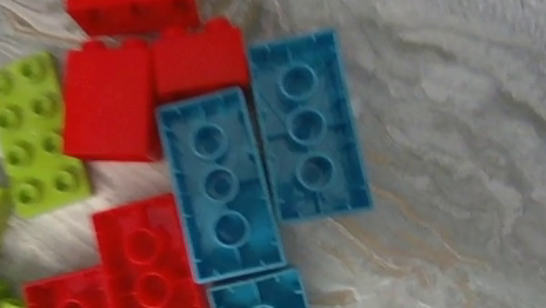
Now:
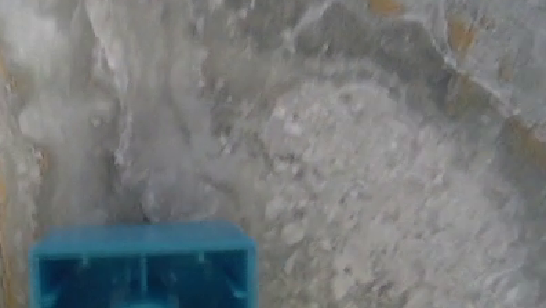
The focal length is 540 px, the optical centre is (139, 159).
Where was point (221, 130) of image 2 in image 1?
out of view
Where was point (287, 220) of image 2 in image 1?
out of view
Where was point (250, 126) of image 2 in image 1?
out of view
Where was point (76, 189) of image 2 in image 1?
out of view
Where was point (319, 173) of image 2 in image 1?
out of view
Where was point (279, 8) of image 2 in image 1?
out of view
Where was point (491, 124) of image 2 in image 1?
out of view
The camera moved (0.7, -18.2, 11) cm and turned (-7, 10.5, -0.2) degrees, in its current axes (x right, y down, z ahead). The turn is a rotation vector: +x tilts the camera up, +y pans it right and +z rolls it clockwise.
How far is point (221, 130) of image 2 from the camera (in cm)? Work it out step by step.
Same point in image 1: out of view, so can't triangulate
Depth by eye ≈ 9.8 cm
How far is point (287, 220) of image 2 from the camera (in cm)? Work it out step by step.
Same point in image 1: out of view, so can't triangulate
Depth by eye ≈ 9.8 cm
